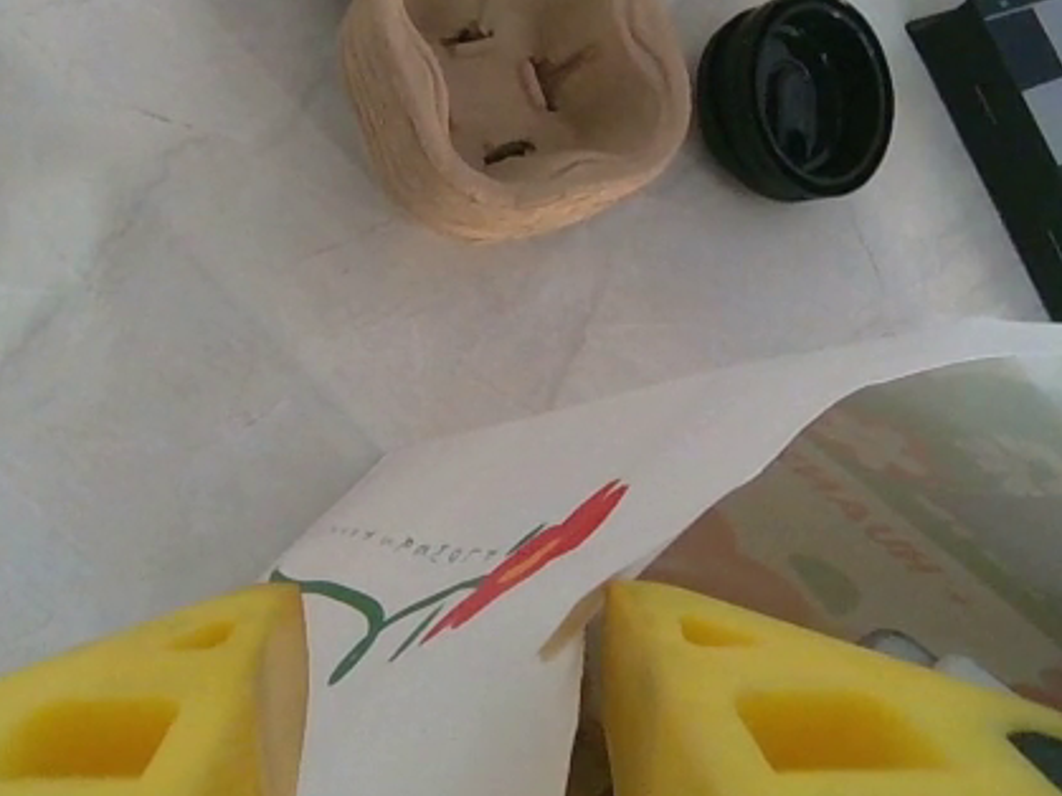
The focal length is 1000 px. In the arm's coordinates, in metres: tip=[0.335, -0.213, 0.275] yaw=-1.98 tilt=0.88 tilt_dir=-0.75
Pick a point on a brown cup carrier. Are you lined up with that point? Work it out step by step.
Brown cup carrier: at (518, 84)
Spot straight below the gripper: (145, 635)
Error right in the picture ≈ 0.110 m
Error up in the picture ≈ 0.193 m
Picture right, in the arm's axes = (cos(yaw), sin(yaw)) = (cos(-1.98), sin(-1.98)) = (-0.398, -0.917)
Picture up, in the arm's axes = (-sin(yaw), cos(yaw)) = (0.917, -0.398)
Move = error right × picture right + error up × picture up = 0.110 × (-0.398, -0.917) + 0.193 × (0.917, -0.398) = (0.133, -0.178) m
Goal = tip + move = (0.335, -0.213) + (0.133, -0.178) = (0.468, -0.391) m
Distance to move = √(0.133² + (-0.178)²) = 0.222 m
Lined up (within 0.02 m)? 0.222 ≥ 0.02, so no
